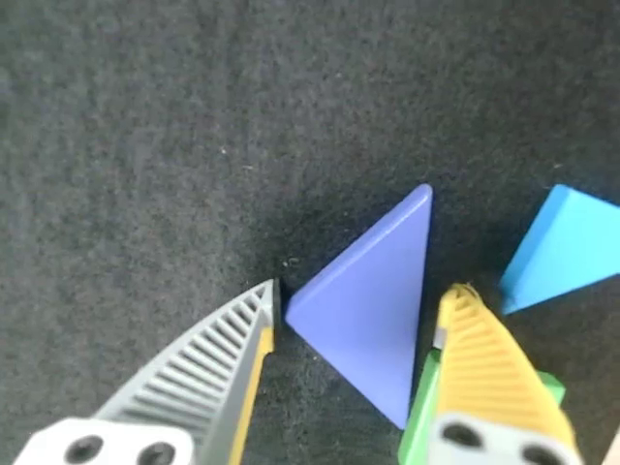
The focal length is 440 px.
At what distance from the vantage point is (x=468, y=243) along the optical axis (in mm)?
110

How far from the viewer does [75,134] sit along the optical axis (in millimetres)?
103

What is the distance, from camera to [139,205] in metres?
0.108

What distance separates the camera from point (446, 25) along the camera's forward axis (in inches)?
3.75

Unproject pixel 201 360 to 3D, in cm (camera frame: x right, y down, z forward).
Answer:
(-2.0, 2.8, 9.2)

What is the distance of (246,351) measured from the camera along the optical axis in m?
0.095

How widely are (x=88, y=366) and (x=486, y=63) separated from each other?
0.125m

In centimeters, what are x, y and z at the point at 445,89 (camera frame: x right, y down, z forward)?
(3.3, -3.1, 9.9)

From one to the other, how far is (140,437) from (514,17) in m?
0.109

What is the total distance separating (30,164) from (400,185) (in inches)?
3.48

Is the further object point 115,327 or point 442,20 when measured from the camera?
point 115,327

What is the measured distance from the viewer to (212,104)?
0.100 meters

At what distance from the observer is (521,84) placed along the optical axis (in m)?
0.098

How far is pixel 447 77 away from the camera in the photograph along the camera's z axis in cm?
9.8

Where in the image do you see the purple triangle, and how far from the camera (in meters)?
(377, 334), 0.108 meters

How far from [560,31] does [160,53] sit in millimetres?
87
